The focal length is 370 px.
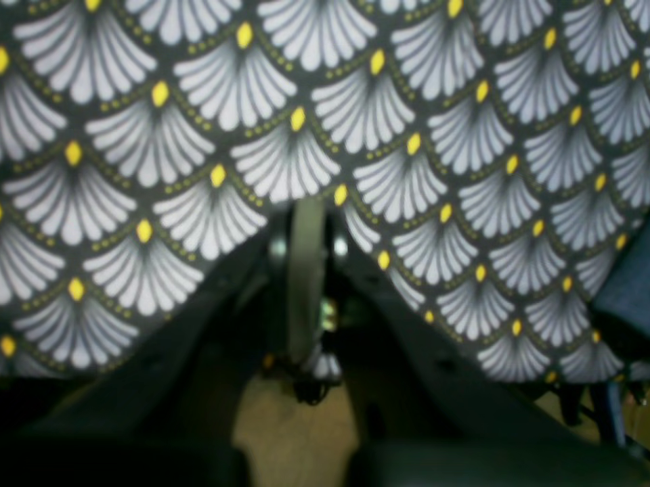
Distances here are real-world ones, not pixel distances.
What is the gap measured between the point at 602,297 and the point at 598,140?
6.0 centimetres

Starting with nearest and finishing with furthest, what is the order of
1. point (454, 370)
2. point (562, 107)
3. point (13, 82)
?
point (454, 370), point (13, 82), point (562, 107)

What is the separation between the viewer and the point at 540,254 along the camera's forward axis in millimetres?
141

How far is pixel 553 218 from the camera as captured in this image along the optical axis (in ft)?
0.456

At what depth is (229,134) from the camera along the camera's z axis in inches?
4.03

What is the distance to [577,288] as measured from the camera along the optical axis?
0.148 meters

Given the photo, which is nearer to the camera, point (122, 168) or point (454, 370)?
point (454, 370)

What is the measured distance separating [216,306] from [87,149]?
2.33 inches

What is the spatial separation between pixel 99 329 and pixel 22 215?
0.038 meters

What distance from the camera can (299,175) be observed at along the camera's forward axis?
111 millimetres

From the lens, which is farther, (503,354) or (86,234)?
(503,354)

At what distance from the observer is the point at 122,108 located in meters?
0.095

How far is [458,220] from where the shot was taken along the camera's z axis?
130 millimetres

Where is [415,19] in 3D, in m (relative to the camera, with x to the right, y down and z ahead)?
(0.026, -0.064, 0.108)

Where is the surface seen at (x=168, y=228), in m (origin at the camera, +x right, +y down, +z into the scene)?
(-0.046, -0.004, 0.104)

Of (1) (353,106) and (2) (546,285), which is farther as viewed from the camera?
(2) (546,285)

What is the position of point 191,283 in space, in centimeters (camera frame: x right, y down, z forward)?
(-4.0, 1.2, 10.8)

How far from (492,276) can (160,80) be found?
0.126 meters

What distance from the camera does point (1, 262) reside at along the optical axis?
0.094m

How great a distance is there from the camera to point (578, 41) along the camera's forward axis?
12.3 centimetres

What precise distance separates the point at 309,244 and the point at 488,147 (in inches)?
2.83

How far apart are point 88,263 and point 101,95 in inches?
1.83

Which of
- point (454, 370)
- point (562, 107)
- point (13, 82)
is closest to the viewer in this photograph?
point (454, 370)
